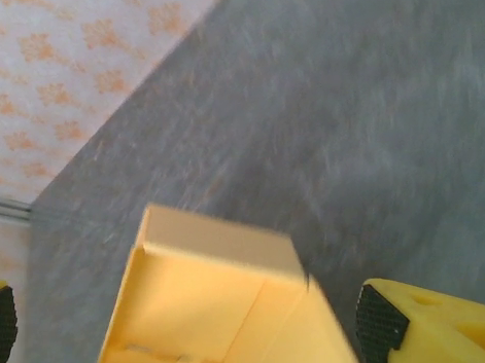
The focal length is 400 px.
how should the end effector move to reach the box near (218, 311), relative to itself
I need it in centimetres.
2.6cm right, 16.7cm down, 14.5cm forward
